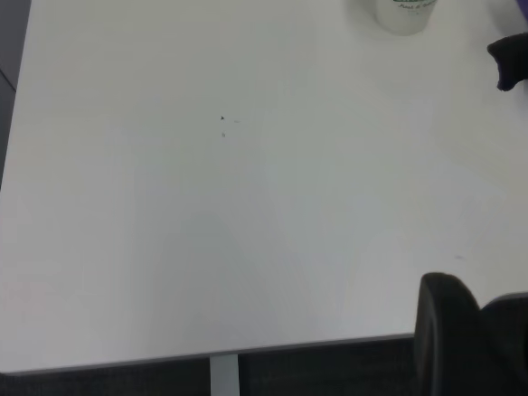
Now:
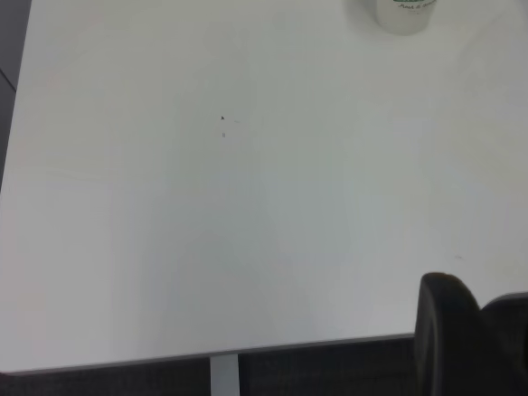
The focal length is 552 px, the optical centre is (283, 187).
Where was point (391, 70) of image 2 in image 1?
[390, 70]
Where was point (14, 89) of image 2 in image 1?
[13, 90]
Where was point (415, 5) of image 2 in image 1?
[415, 5]
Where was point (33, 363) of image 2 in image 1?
[33, 362]
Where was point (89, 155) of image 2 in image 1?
[89, 155]
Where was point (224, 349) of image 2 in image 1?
[224, 349]
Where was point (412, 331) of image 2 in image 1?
[412, 331]
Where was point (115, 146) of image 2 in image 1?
[114, 146]
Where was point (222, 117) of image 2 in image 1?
[222, 118]
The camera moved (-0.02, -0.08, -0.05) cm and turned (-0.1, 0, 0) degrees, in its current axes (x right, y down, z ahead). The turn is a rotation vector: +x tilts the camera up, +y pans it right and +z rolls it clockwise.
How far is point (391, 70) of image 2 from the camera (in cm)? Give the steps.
Match in image 1: (390, 70)
Lens distortion: small
Without the rotation = (390, 70) rotated by (0.1, 0, 0) degrees = (390, 69)
Parallax in x = 390 - 391 = -1 px, too small to triangulate
Depth by eye ~ 59.0 cm
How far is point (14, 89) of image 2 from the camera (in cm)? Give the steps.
Match in image 1: (13, 90)
Lens distortion: small
Without the rotation = (13, 90) rotated by (0.1, 0, 0) degrees = (13, 89)
Parallax in x = 13 - 14 = -1 px, too small to triangulate
Depth by eye ~ 110.0 cm
